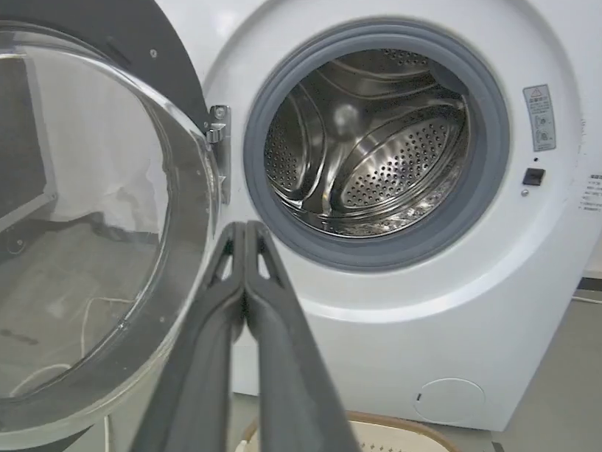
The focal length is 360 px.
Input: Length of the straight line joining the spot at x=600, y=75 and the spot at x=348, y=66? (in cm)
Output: About 43.5 centimeters, straight-line.
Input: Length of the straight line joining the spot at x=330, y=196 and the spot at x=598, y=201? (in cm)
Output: About 52.4 centimeters, straight-line.
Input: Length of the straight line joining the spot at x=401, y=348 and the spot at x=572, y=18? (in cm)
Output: About 47.2 centimeters, straight-line.
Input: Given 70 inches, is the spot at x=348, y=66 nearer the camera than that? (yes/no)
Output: Yes
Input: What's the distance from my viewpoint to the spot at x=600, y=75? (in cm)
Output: I'd estimate 41.1 centimeters.
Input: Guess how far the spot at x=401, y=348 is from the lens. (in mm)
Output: Its depth is about 588 millimeters.
